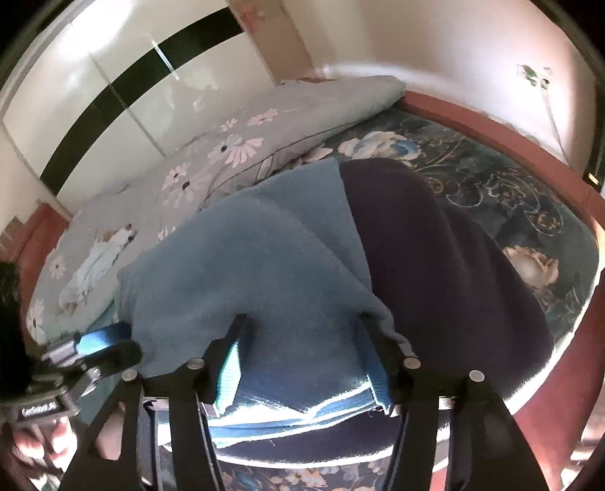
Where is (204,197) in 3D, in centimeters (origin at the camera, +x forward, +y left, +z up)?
(55.0, 24.8, 15.7)

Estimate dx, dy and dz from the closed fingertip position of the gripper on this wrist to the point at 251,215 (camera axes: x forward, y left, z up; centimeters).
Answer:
(0.0, 2.9, 6.1)

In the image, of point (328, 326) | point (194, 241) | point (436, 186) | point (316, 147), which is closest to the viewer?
point (328, 326)

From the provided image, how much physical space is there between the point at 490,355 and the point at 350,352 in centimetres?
7.9

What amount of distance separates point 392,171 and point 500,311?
122 mm

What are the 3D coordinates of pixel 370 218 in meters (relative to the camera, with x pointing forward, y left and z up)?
(0.139, -0.042, 0.025)

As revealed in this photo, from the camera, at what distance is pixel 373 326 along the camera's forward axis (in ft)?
0.31

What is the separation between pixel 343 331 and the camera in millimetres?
102

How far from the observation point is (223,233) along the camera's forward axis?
0.13m

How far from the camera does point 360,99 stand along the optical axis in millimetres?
525

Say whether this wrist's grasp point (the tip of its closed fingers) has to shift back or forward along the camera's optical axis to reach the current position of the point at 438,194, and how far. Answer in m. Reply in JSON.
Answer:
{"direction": "forward", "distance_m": 0.180}

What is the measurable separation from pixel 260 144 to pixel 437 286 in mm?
571

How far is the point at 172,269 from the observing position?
14.3 cm

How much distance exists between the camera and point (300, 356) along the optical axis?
99mm

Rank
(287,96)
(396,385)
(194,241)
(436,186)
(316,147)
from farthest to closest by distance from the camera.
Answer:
1. (287,96)
2. (316,147)
3. (436,186)
4. (194,241)
5. (396,385)

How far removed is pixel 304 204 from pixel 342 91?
0.68 meters

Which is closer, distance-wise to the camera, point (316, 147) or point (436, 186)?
point (436, 186)

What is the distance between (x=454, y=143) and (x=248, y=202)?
466 millimetres

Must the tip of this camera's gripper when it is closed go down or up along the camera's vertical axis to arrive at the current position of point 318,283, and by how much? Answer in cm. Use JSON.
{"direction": "up", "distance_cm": 2.5}

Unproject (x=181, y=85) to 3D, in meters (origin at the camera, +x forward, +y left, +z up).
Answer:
(1.150, 0.846, 1.224)

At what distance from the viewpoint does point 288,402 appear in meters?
0.09

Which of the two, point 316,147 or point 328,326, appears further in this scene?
point 316,147

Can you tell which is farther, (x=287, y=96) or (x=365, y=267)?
(x=287, y=96)

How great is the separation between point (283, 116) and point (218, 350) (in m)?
0.74

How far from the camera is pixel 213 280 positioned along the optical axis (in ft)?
0.42

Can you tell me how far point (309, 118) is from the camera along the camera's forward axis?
54.0 centimetres

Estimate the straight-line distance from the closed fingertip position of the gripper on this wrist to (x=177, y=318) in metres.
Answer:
0.08
